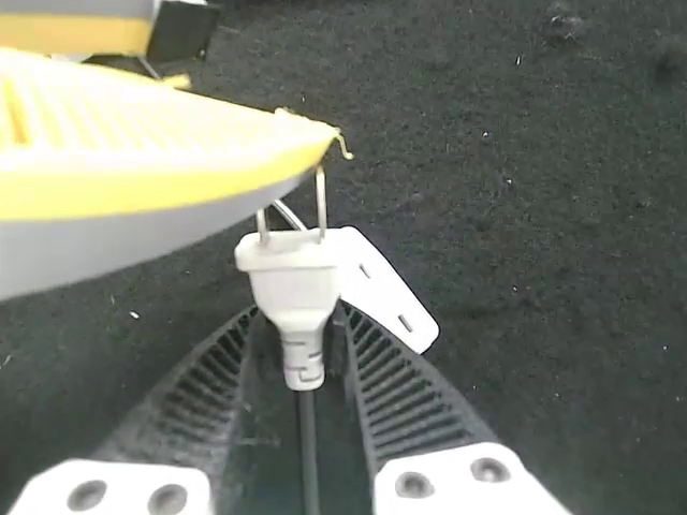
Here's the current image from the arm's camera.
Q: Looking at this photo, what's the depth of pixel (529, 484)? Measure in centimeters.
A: 7.3
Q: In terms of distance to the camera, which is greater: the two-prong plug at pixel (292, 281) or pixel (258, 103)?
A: pixel (258, 103)
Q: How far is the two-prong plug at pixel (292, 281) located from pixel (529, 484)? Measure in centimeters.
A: 6.1
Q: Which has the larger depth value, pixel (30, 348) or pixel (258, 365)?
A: pixel (30, 348)
